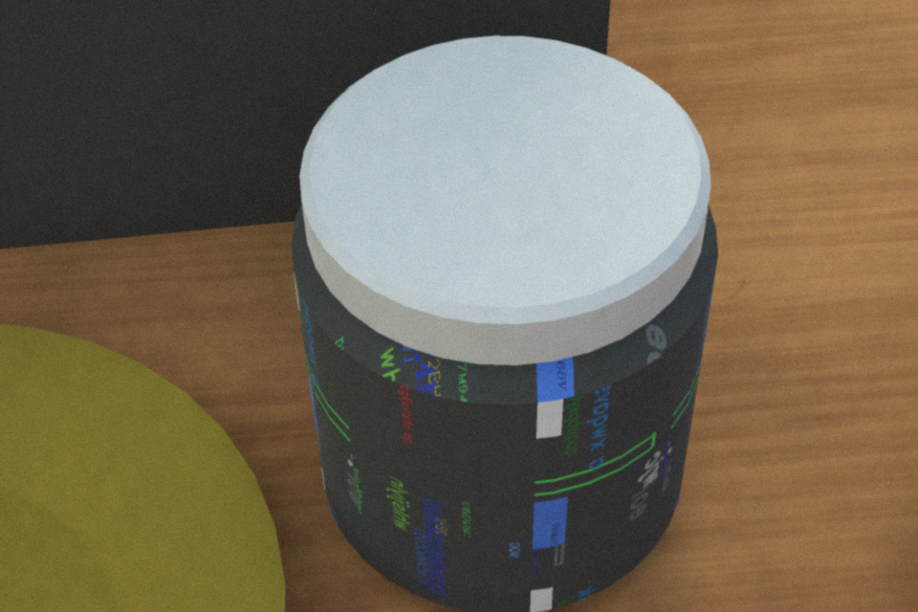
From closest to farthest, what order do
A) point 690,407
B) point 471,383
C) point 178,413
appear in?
point 471,383 → point 690,407 → point 178,413

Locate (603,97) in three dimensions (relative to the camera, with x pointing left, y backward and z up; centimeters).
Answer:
(-2.8, -29.7, 4.0)

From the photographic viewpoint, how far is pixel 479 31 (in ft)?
1.23

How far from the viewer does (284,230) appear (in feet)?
1.35

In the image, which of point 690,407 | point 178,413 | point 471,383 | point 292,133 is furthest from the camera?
point 292,133

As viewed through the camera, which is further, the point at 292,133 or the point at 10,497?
the point at 292,133

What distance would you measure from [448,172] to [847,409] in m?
0.14

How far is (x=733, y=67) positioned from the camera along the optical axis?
452 millimetres

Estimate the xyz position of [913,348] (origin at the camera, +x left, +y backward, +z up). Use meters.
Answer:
(-0.111, -0.382, -0.010)

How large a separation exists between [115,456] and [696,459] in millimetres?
133

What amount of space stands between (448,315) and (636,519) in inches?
3.14

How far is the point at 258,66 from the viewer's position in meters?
0.37

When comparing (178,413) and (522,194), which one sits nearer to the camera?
(522,194)

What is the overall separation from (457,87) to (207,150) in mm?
112

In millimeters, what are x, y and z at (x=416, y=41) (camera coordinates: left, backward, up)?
(10, -374, 63)

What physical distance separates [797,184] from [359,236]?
184 millimetres

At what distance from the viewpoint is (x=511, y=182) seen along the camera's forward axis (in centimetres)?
28.2

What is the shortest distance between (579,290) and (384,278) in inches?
1.31

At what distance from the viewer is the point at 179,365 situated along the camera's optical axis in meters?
0.38

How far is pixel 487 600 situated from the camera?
32.5cm

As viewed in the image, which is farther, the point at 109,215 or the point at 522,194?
the point at 109,215

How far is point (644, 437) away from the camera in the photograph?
29.8cm

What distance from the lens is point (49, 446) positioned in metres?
0.35
